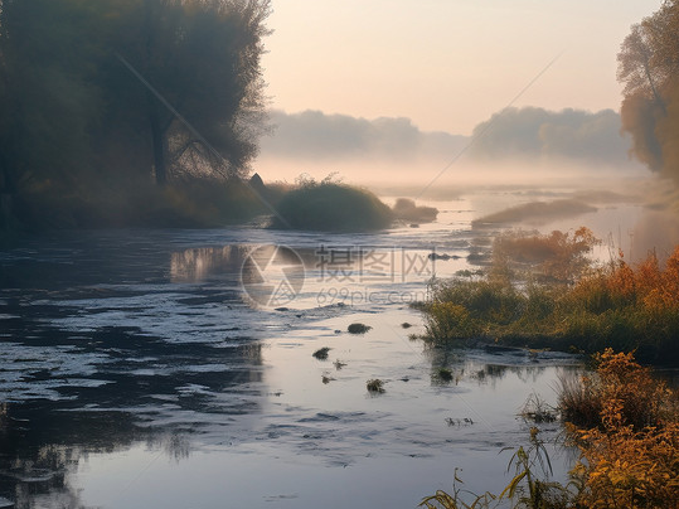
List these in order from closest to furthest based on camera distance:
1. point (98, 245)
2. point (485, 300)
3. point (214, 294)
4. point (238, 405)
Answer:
point (238, 405), point (485, 300), point (214, 294), point (98, 245)

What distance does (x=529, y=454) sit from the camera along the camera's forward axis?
1034 centimetres

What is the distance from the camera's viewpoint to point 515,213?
226ft

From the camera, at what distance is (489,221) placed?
205 ft

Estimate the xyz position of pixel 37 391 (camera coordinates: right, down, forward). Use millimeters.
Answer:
(-4130, 1868, 13678)

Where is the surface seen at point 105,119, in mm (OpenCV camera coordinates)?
(-14070, -8126, 60497)

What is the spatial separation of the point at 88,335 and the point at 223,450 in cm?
900

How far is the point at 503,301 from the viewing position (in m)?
20.6

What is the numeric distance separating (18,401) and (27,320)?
27.0 ft

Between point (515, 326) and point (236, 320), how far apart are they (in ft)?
20.3

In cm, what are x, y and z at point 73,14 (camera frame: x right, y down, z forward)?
(-1413, -1275, 5369)

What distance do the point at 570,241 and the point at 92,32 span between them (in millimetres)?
30627

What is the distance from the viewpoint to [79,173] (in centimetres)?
5454

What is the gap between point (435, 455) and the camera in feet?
34.2

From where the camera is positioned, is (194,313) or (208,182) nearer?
(194,313)

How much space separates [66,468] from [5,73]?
40416mm

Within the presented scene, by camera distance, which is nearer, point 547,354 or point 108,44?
point 547,354

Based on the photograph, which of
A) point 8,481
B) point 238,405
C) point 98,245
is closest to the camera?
point 8,481

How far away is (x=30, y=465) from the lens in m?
9.99

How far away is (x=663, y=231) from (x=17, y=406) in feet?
135

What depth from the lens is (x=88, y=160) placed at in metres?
56.5

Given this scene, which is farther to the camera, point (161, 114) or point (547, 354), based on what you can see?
point (161, 114)

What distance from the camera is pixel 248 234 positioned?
52.8m
